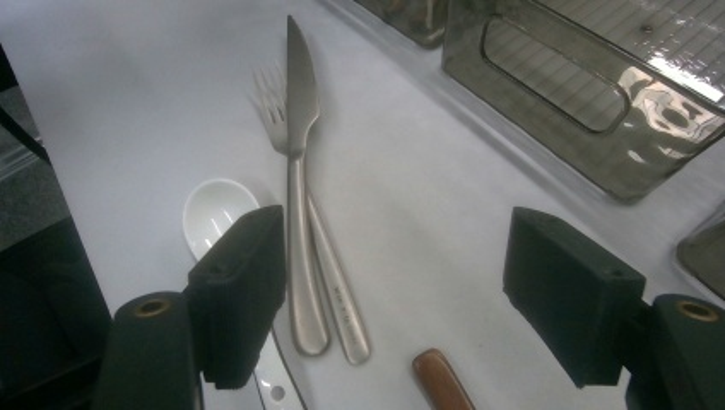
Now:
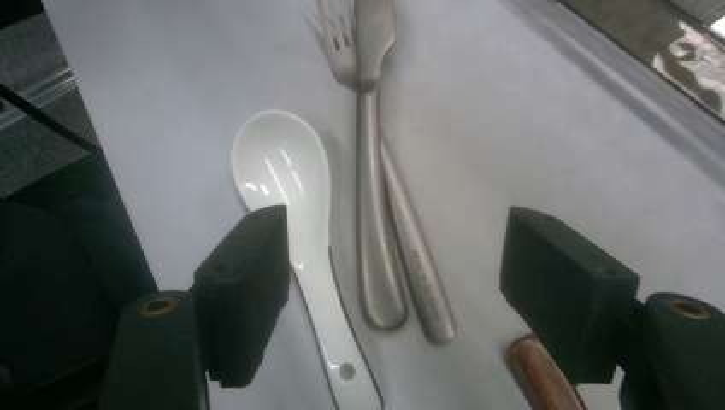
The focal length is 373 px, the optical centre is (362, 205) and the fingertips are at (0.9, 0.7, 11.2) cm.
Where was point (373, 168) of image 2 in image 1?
[302, 221]
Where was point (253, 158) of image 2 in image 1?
[201, 218]
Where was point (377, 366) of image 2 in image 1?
[304, 387]
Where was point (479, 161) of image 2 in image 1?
[391, 209]
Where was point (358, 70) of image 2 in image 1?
[289, 141]
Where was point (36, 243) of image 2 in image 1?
[7, 306]
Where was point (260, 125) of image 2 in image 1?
[207, 191]
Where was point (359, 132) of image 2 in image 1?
[290, 192]
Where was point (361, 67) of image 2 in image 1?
[291, 138]
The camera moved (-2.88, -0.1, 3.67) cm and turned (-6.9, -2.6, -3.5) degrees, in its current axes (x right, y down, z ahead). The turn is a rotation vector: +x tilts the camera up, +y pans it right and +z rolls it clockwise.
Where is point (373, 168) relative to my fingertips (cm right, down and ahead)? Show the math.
Same point in image 1: (302, 221)
Lens distortion: small
Corrected for the turn = (302, 221) rotated by (6.9, 2.6, 3.5) degrees = (320, 173)
Parallax in x = 320 - 373 = -53 px
Pixels from centre = 320 - 362 = -42 px
Depth = (focal length * move right - pixels from centre * move ahead) / parallax = (373 * (-2.88) - (-42) * 3.67) / (-53) = (-1074.24 - (-154.14)) / (-53) = -920.1 / (-53) = 17.4 cm
Right of the camera = (x - centre x) * depth / focal length = (373 - 362) * 17.4 / 373 = 0.5 cm
Down from the camera = (y - centre y) * depth / focal length = (168 - 205) * 17.4 / 373 = -1.7 cm
Offset = (right, down, depth) - fingertips = (0.5, -1.7, 17.4) - (0.9, 0.7, 11.2) = (-0.4, -2.4, 6.2) cm
Would the fingertips close on that exact spot? no
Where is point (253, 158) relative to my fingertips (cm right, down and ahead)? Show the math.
Same point in image 1: (201, 218)
Lens distortion: small
Corrected for the turn = (201, 218) rotated by (6.9, 2.6, 3.5) degrees = (221, 164)
Parallax in x = 221 - 253 = -32 px
Pixels from centre = 221 - 362 = -141 px
Depth = (focal length * move right - pixels from centre * move ahead) / parallax = (373 * (-2.88) - (-141) * 3.67) / (-32) = (-1074.24 - (-517.47)) / (-32) = -556.77 / (-32) = 17.4 cm
Right of the camera = (x - centre x) * depth / focal length = (253 - 362) * 17.4 / 373 = -5.1 cm
Down from the camera = (y - centre y) * depth / focal length = (158 - 205) * 17.4 / 373 = -2.2 cm
Offset = (right, down, depth) - fingertips = (-5.1, -2.2, 17.4) - (0.9, 0.7, 11.2) = (-6.0, -2.9, 6.2) cm
Would the fingertips close on that exact spot? no
